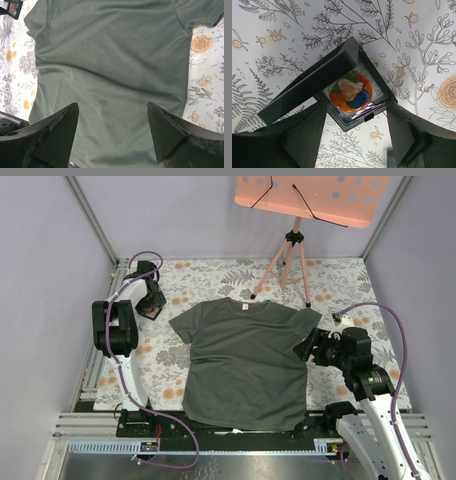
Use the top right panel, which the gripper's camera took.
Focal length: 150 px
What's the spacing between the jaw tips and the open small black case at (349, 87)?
1.8 cm.
